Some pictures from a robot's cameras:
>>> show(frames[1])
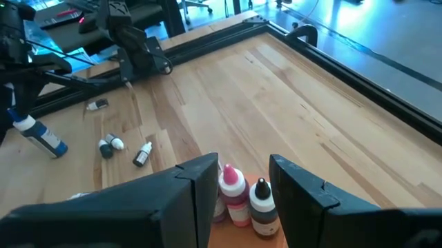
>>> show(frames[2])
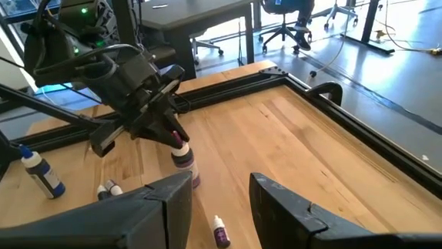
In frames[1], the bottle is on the left.
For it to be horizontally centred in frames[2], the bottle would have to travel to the right.
